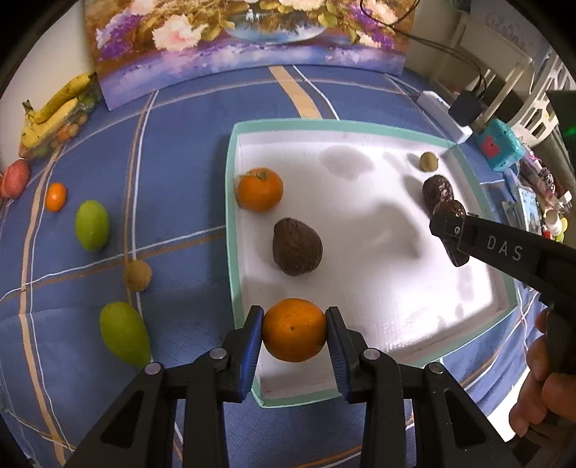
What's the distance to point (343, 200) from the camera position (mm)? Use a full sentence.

Seen from the camera, point (343, 200) lies at a depth of 193 mm.

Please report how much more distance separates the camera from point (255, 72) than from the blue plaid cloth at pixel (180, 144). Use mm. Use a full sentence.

From the viewpoint, point (255, 72) is farther than the blue plaid cloth at pixel (180, 144) by approximately 65 mm.

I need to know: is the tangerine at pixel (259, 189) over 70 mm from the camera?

yep

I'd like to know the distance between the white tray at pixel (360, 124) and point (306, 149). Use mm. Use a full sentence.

The white tray at pixel (360, 124) and point (306, 149) sit about 66 mm from each other.

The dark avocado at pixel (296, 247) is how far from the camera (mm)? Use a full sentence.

The camera is separated from the dark avocado at pixel (296, 247) by 144 mm.

